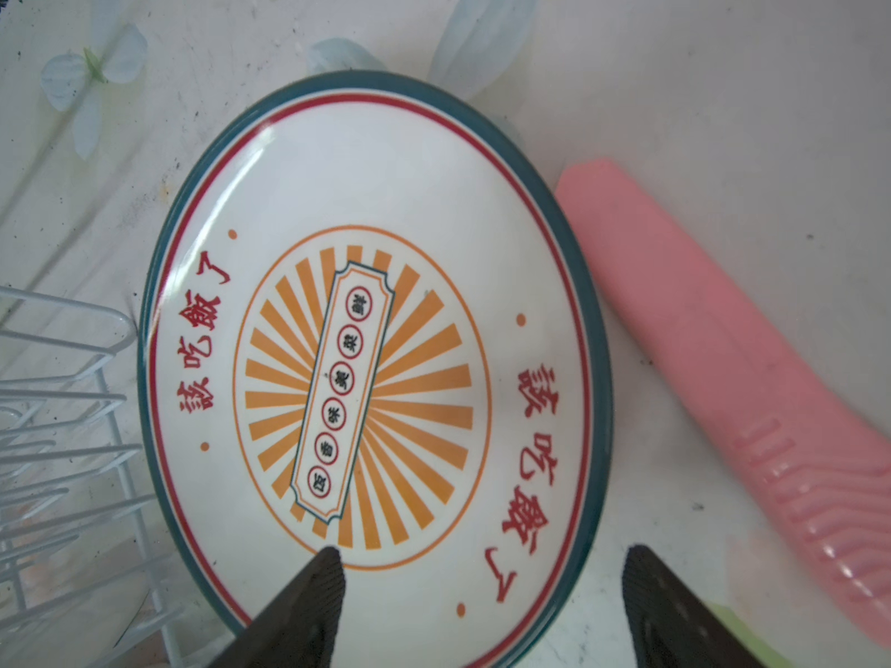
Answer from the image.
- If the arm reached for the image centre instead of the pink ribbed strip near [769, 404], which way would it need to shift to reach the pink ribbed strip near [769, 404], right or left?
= right
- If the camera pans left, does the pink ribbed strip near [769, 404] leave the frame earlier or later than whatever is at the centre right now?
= earlier
